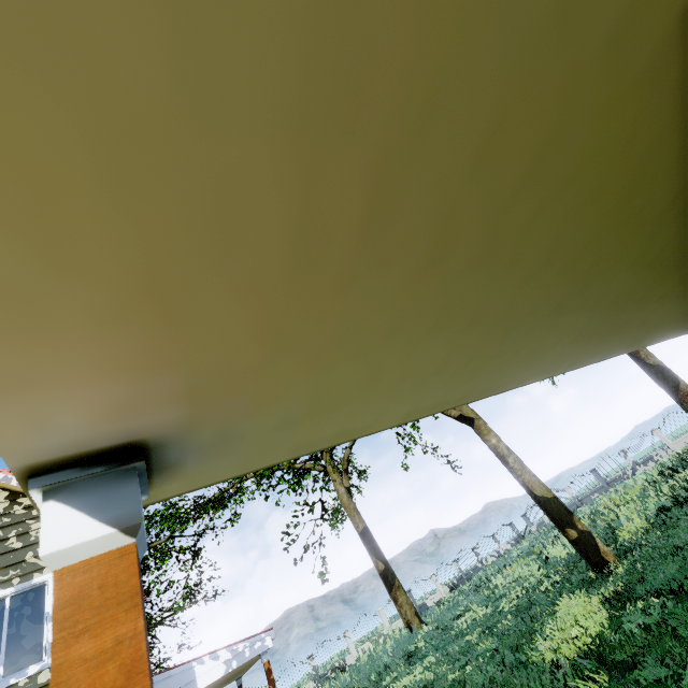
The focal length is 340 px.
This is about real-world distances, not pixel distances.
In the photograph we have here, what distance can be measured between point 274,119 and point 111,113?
184 millimetres

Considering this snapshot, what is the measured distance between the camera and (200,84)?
1.28ft

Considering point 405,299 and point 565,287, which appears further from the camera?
point 565,287

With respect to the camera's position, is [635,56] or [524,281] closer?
[635,56]

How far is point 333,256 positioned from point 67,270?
408 millimetres

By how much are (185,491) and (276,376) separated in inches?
20.2

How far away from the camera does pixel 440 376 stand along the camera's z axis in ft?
4.31

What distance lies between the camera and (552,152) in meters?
0.73

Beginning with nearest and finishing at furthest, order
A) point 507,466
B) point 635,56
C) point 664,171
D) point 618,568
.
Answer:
1. point 635,56
2. point 664,171
3. point 618,568
4. point 507,466

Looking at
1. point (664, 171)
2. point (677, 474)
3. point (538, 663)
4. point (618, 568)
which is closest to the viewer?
point (664, 171)

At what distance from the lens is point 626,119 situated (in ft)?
2.52

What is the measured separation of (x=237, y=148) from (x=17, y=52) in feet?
0.69

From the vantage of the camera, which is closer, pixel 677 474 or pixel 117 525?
pixel 117 525

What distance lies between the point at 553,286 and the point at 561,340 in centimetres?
62

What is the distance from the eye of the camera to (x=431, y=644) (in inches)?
642

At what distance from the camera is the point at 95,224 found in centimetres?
44

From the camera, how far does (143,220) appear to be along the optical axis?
46cm

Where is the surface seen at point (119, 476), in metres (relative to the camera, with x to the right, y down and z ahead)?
(-0.49, 0.29, 0.75)

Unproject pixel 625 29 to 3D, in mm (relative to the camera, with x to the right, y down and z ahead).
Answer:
(491, -549, 601)

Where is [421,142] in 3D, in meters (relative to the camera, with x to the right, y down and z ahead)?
(0.13, -0.34, 0.57)

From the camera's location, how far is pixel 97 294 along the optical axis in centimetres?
50

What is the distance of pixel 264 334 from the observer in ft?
2.36

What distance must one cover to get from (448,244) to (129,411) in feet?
2.53
